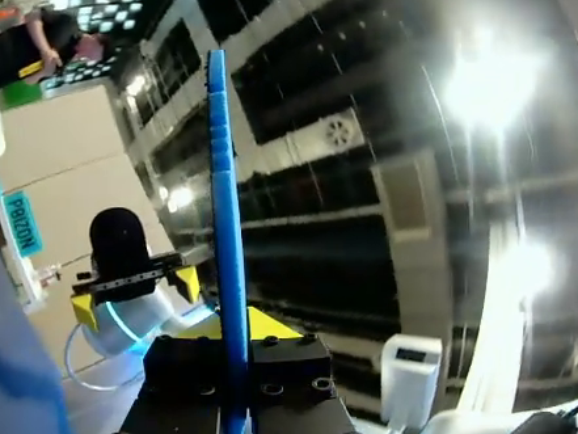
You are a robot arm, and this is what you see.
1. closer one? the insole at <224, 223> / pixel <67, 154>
Going with the insole at <224, 223>.
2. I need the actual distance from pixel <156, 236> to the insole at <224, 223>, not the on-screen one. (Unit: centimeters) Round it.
I get 244 cm.
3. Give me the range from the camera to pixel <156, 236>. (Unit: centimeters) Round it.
I'd estimate 224 cm.
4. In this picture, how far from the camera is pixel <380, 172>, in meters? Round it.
Approximately 3.39 m.
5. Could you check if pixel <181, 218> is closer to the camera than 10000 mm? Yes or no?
Yes
